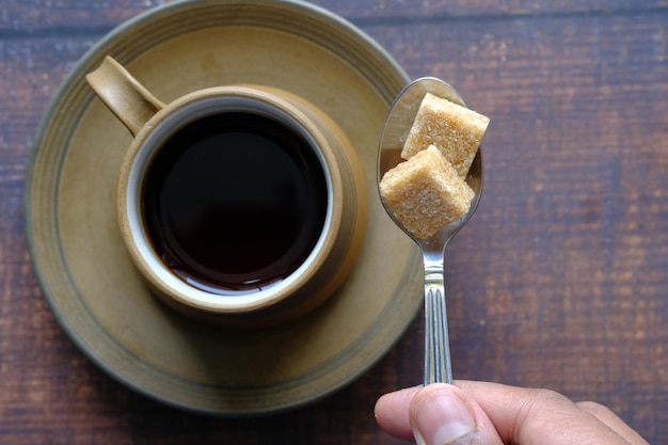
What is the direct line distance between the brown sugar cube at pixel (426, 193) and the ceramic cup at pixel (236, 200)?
6.6 cm
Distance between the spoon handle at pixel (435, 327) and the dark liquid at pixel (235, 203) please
7.8 cm
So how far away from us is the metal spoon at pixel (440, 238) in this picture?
36.1 cm
